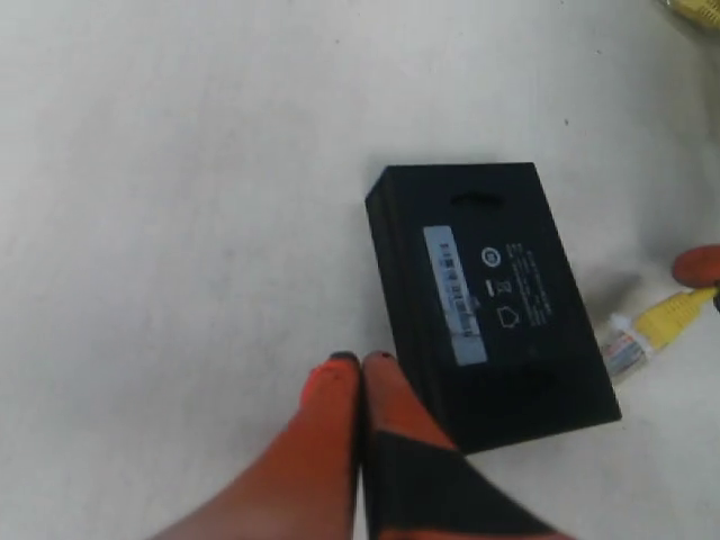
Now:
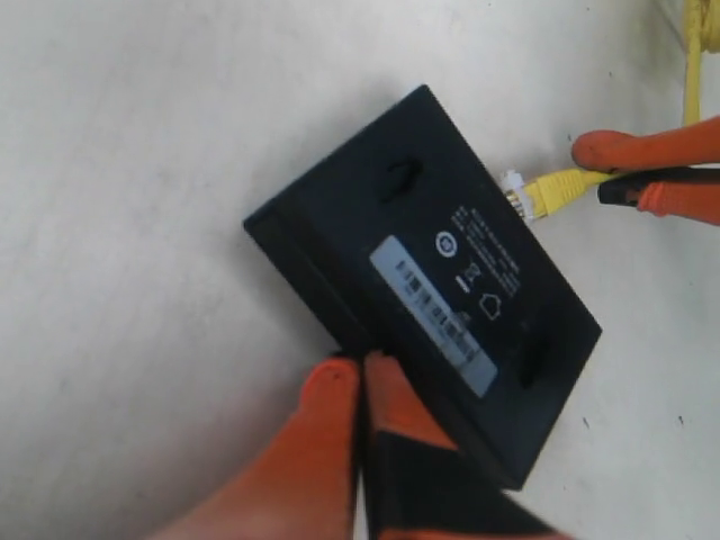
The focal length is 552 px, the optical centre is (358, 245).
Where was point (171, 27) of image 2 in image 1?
[211, 170]
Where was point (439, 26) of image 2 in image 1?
[415, 91]
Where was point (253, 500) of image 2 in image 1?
on the gripper
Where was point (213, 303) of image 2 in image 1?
[281, 354]
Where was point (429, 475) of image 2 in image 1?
on the gripper
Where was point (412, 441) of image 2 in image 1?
on the gripper
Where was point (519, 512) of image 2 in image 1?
on the gripper
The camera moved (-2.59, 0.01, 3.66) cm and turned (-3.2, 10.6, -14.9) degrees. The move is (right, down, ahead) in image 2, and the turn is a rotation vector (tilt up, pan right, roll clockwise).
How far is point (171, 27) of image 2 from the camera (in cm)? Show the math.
In image 1: (211, 170)
Lens distortion: small
Without the rotation = (211, 170) rotated by (3.2, -10.6, 14.9) degrees = (125, 80)
Shift in y = 80 - 27 = 53 px
Pixels from centre = 80 - 245 = -165 px
Depth = (focal length * move down - pixels from centre * move ahead) / shift = (552 * 0.01 - (-165) * 3.66) / 53 = (5.52 - (-603.9)) / 53 = 609.42 / 53 = 11.5 cm
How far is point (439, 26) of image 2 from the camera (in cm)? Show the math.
In image 1: (415, 91)
Lens distortion: small
Without the rotation = (415, 91) rotated by (3.2, -10.6, 14.9) degrees = (356, 66)
Shift in x = 356 - 439 = -83 px
Pixels from centre = 356 - 358 = -2 px
Depth = (focal length * move right - pixels from centre * move ahead) / shift = (552 * (-2.59) - (-2) * 3.66) / (-83) = (-1429.68 - (-7.32)) / (-83) = -1422.36 / (-83) = 17.1 cm
